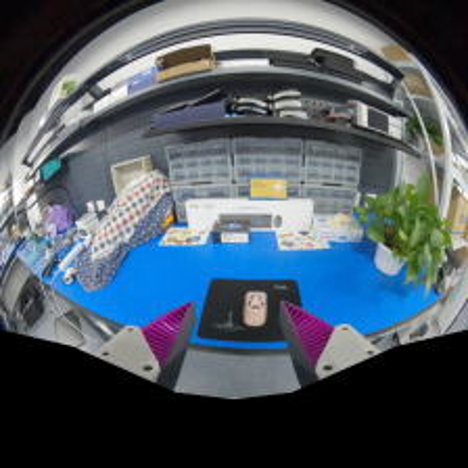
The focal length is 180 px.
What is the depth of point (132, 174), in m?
0.92
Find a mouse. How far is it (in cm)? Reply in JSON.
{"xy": [255, 310], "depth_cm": 42.1}
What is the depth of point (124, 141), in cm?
84.6
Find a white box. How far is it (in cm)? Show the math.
Position in the image: (201, 214)
Edges: (186, 215), (312, 215)
Apparent size = 312 - 186 = 126 px
Actual size ≈ 54.0 cm
Distance from the camera = focal length · actual size / apparent size = 180 · 54.0 / 126 = 77.1 cm
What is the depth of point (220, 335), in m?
0.38
